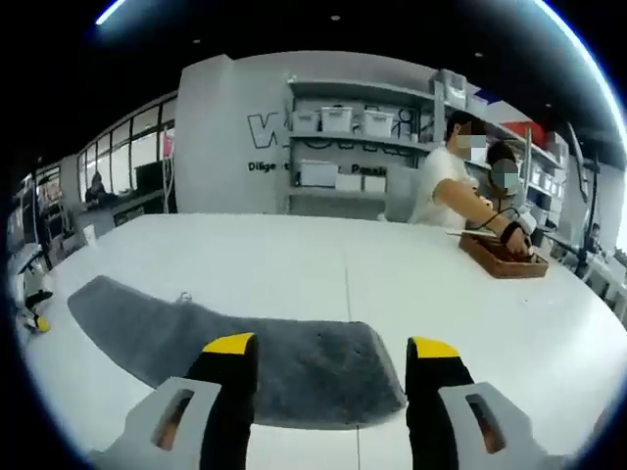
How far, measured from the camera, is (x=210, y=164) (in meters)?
2.29

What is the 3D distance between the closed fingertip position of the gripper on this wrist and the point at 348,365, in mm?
145

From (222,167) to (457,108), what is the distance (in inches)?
113.41

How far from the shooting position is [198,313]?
284mm

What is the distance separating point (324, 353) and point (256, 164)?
2.56m

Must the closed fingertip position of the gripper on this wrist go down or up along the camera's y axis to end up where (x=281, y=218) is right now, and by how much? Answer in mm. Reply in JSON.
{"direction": "up", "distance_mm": 163}

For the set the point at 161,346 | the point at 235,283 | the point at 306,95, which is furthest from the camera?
the point at 306,95

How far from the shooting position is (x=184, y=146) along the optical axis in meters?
2.10

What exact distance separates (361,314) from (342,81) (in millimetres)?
1992

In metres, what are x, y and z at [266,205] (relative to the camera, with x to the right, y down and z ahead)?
(-0.738, -0.506, 2.550)

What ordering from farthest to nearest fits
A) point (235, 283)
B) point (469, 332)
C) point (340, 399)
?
1. point (235, 283)
2. point (469, 332)
3. point (340, 399)

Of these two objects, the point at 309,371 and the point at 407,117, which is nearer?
the point at 309,371

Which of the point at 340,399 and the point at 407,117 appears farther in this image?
the point at 407,117

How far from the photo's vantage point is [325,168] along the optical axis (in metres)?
2.02

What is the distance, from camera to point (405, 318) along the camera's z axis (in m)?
0.33

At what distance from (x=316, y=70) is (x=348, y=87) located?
29.96 inches

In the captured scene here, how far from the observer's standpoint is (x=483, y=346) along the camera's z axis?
0.24 meters

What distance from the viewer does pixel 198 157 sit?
7.263 ft

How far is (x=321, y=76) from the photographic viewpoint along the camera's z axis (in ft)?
6.34

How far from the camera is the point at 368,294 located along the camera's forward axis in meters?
0.40

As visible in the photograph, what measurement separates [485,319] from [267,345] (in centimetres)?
40.4

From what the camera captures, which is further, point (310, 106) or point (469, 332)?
point (310, 106)

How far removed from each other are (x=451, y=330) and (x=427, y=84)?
3.05 meters

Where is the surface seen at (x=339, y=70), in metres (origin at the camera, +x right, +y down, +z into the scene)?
(0.184, -2.161, 1.898)

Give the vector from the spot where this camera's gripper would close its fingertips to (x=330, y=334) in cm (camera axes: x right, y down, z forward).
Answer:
(-0.3, 7.6, 15.5)

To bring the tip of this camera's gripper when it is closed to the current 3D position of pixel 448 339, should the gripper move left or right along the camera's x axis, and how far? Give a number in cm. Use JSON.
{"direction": "right", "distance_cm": 19.4}

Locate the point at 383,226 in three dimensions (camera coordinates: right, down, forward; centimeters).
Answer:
(24.0, -7.3, 82.1)
